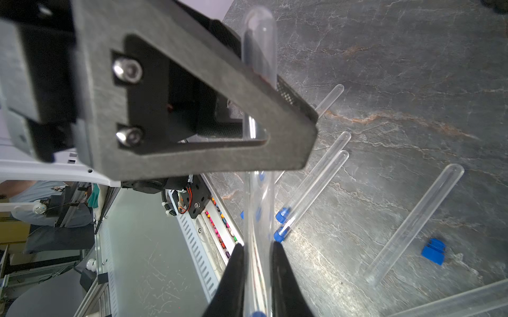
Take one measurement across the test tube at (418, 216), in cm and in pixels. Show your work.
True span ≈ 15.4 cm
Opposite edges: (368, 282), (459, 165)
Apparent span = √((459 - 368)² + (282 - 165)²) = 148 px
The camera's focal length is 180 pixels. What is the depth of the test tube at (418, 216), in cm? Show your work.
Distance = focal length × true span / apparent span = 180 × 15.4 / 148 = 18.7 cm
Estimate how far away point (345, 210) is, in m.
0.238
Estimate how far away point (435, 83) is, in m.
0.213
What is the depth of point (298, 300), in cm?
6.3
